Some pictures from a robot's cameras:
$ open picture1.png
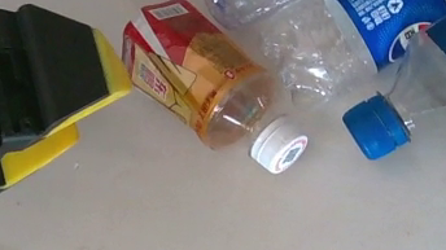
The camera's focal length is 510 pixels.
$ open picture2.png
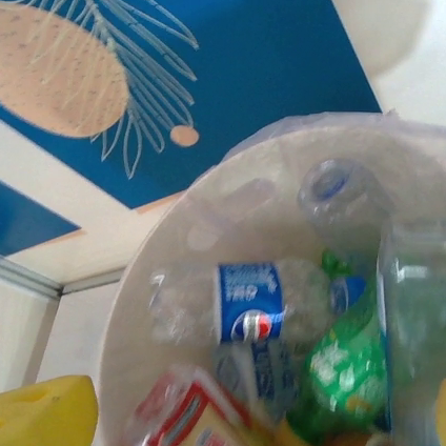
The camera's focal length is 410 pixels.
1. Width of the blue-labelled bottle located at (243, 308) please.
2.1 inches
